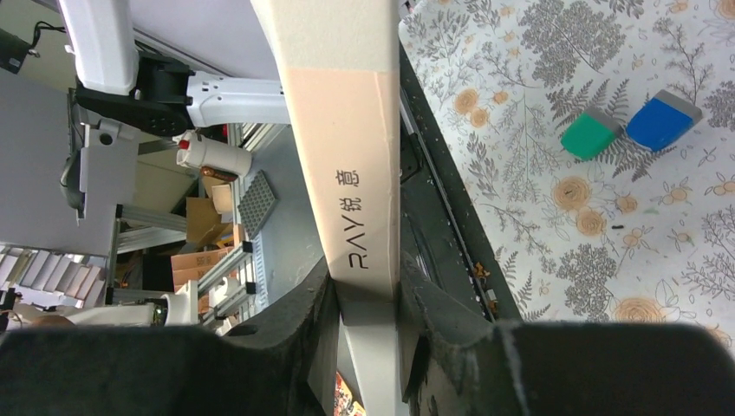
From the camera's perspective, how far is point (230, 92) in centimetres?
51.0

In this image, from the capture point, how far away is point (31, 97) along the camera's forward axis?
1837mm

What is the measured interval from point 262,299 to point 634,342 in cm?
85.7

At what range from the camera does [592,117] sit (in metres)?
0.414

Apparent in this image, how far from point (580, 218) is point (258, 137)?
0.836 metres

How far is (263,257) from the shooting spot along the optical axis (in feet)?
2.830

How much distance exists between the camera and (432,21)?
0.655 meters

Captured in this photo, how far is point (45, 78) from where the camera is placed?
1.874 metres

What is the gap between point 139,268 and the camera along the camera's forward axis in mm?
2388

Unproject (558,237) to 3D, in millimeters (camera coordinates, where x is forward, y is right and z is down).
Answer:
(433, 218, 29)

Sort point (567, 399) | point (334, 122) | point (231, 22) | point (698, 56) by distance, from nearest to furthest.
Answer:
point (567, 399) → point (334, 122) → point (698, 56) → point (231, 22)

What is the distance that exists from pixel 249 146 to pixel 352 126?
1038 millimetres

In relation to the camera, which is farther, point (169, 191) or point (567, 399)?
point (169, 191)

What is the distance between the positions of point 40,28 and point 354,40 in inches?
37.30

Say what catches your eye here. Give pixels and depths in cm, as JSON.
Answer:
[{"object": "box", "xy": [355, 173], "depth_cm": 9.2}]

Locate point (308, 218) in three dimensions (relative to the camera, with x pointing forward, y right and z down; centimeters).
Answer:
(77.5, -12.8, 1.3)

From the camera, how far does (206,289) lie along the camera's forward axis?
100.6cm

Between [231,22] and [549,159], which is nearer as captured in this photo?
[549,159]
